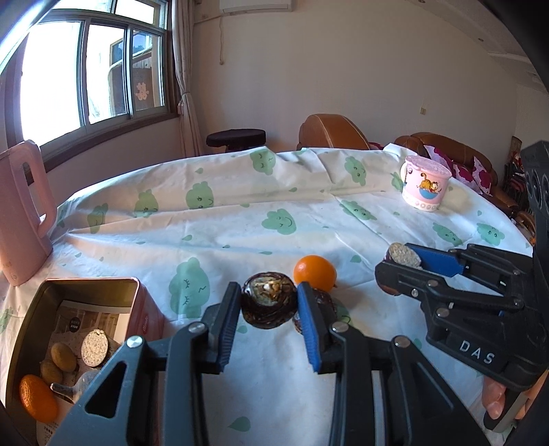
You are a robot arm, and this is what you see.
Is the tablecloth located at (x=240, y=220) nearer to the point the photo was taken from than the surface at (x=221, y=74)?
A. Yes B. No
A. Yes

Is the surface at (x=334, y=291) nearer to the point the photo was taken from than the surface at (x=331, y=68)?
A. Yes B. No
A. Yes

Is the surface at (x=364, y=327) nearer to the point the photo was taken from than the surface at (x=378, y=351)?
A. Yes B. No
B. No

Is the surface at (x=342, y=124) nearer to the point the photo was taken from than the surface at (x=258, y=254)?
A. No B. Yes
A. No

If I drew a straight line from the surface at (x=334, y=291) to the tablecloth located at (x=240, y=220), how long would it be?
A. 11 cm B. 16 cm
B. 16 cm

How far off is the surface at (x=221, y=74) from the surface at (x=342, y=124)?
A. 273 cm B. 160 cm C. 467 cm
B. 160 cm

